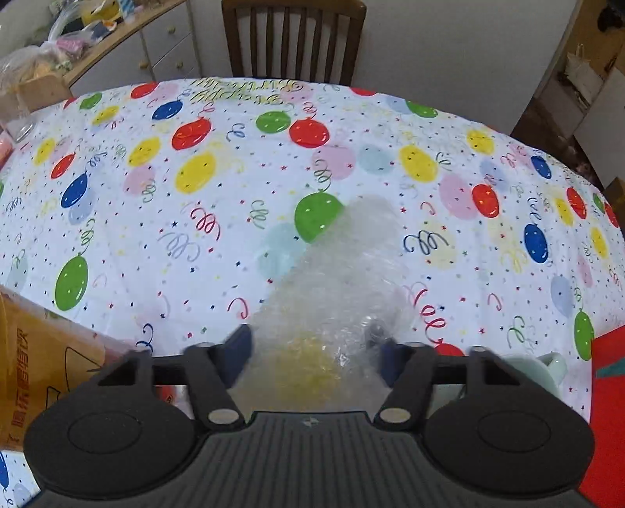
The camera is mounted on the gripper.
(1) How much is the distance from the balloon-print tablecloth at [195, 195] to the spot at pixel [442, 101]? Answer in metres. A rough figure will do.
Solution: 1.04
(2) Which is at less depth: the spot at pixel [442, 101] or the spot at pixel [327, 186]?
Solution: spot at pixel [327, 186]
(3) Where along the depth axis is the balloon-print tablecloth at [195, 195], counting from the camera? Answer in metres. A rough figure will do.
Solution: 0.23
